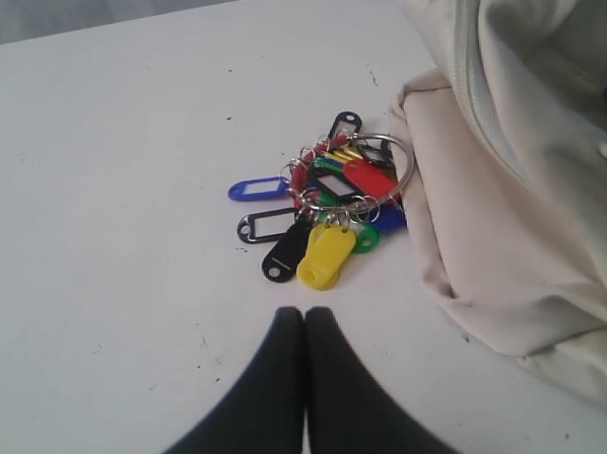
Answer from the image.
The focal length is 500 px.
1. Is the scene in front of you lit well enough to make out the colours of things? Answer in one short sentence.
Yes, the scene is bright enough for the different colours to be clearly seen.
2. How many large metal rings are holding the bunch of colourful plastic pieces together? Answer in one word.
One
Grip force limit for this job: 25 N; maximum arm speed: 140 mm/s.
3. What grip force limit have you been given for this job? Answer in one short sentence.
My grip force limit for this job is 25 N.
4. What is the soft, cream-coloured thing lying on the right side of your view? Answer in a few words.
A piece of folded fabric
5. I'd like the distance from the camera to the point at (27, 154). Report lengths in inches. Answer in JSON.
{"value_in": 17.7}
